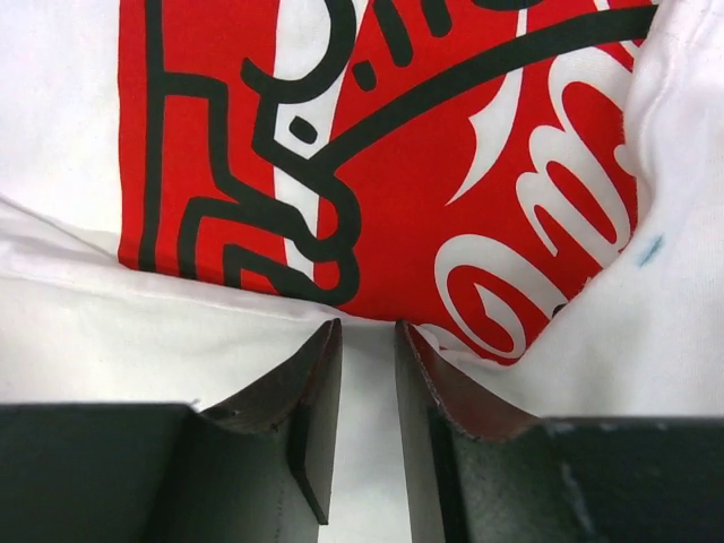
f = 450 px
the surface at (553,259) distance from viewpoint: 0.132 meters.
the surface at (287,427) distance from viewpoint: 0.066 meters.
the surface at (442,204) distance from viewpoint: 0.136 meters.
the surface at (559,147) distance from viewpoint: 0.123 meters.
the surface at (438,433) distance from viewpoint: 0.063 meters.
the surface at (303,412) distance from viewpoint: 0.077 meters.
